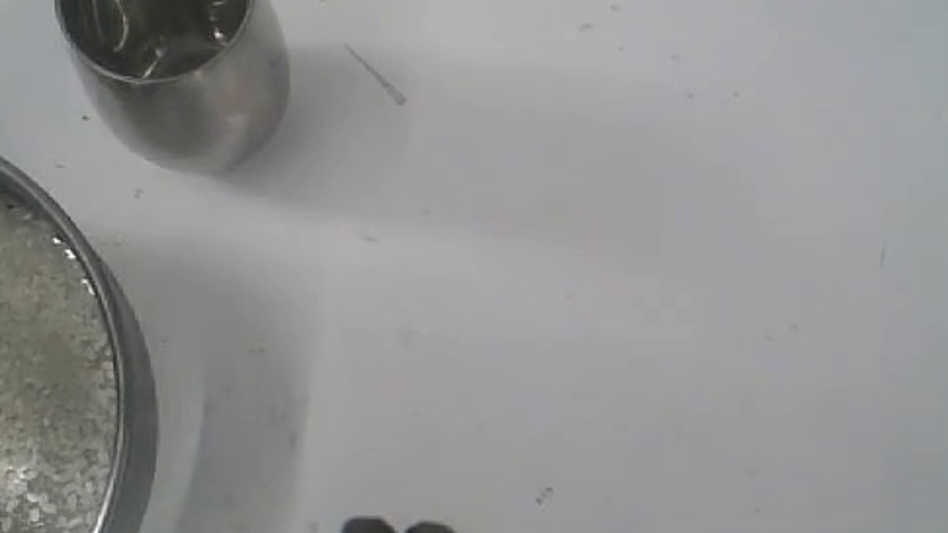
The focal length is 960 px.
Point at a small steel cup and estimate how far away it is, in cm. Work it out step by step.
Position in the image: (172, 36)
Endpoints: (75, 60), (286, 60)
Apparent size = 286 - 75 = 211 px
True size ~ 8.3 cm
Depth = focal length * true size / apparent size = 960 * 8.3 / 211 = 37.8 cm
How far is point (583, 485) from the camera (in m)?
0.371
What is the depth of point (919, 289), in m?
0.387
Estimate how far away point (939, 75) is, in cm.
41.4
